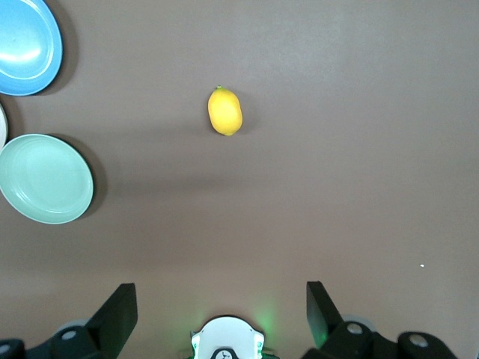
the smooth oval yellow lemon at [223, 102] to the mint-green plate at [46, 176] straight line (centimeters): 42
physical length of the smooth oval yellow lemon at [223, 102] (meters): 0.09
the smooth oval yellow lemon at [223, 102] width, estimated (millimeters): 57
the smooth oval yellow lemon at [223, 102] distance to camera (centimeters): 51
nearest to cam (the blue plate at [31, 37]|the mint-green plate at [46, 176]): blue plate
